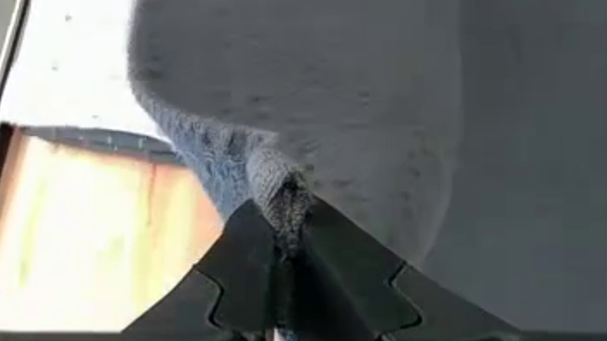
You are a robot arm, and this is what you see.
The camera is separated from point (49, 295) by 48 centimetres.
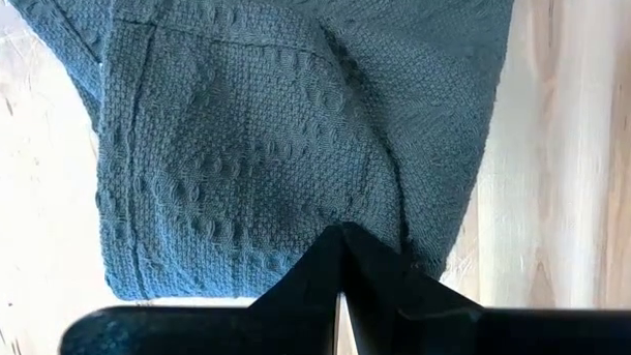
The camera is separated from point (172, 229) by 11 centimetres.
